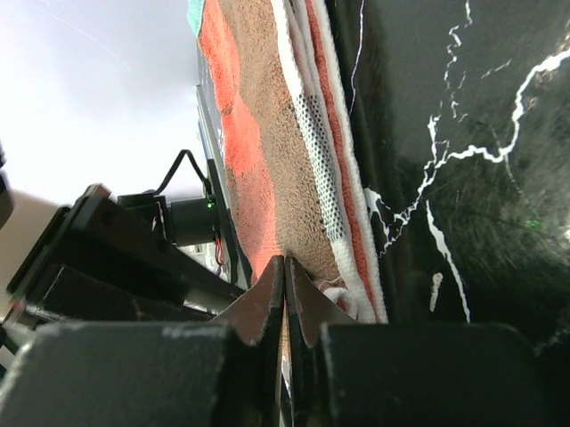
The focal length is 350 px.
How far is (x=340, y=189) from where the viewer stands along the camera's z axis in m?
0.104

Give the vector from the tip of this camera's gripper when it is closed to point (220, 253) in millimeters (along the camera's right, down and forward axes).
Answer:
(-90, 29, 323)

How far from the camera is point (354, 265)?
0.334ft

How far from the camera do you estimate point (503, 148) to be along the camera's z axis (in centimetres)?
6.2

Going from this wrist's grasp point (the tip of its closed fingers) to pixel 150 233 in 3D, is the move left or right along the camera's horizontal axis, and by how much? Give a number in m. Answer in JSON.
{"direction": "left", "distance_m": 0.074}

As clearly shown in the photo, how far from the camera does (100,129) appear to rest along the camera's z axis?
0.652 metres

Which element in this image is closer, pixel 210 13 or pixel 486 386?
pixel 486 386

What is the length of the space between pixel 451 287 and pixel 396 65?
56 mm

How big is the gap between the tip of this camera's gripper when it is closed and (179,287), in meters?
0.075

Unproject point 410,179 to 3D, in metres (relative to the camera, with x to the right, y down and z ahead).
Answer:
(0.031, -0.010, 0.088)

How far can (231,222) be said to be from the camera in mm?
428

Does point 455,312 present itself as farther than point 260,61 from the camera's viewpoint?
No

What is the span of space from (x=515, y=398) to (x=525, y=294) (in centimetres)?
3.9

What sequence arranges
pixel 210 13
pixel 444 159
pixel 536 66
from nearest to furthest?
pixel 536 66
pixel 444 159
pixel 210 13

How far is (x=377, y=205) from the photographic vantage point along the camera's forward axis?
4.14 inches

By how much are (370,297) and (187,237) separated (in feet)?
1.242

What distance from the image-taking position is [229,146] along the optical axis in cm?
20.0

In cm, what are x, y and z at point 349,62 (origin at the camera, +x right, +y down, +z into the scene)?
(1.9, -4.9, 11.0)

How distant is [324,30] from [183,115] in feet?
2.069

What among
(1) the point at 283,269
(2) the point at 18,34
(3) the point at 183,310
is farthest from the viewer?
(2) the point at 18,34

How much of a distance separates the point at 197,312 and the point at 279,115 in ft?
0.377

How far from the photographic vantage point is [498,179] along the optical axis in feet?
0.208

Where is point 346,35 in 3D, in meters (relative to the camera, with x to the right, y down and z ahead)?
(0.018, -0.057, 0.108)

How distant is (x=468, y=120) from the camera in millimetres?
68

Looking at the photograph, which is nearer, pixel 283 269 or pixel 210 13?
pixel 283 269

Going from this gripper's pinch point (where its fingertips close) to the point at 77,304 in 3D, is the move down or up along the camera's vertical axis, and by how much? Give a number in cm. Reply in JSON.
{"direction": "down", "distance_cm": 1.9}

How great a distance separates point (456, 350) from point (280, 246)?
118mm
